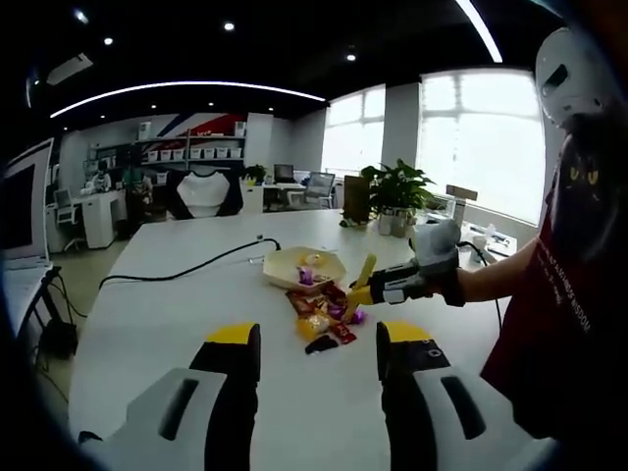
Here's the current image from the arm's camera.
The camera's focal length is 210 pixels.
**Who's farther from the camera here, point (474, 176) or point (162, 252)? Use a full sentence.**
Measured from the camera, the farther of point (474, 176) and point (162, 252) is point (474, 176).

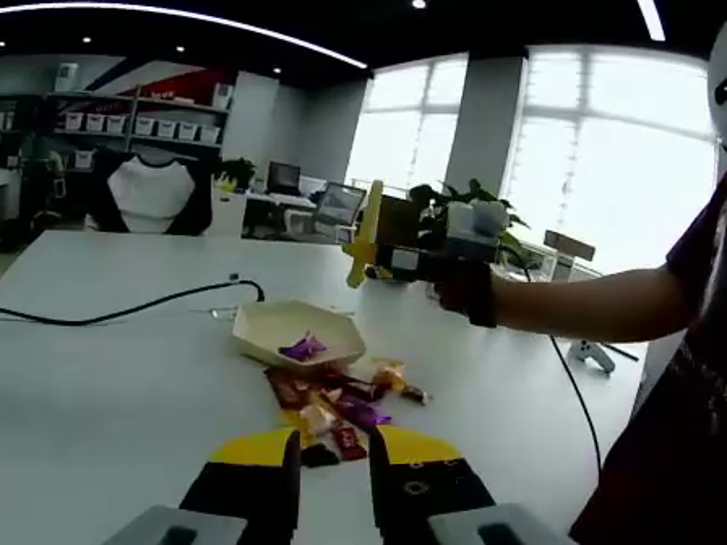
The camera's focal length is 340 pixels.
**Who's farther from the camera here, point (430, 278) or point (252, 248)? Use a full sentence.**
Measured from the camera, the farther of point (430, 278) and point (252, 248) is point (252, 248).

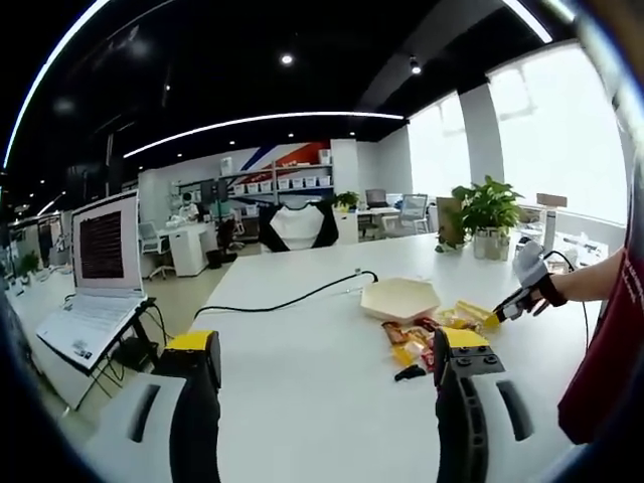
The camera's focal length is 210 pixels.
**Who's farther from the camera here, point (334, 202) or point (162, 307)? Use a full sentence.**
Measured from the camera, the farther of point (334, 202) and point (162, 307) is point (334, 202).

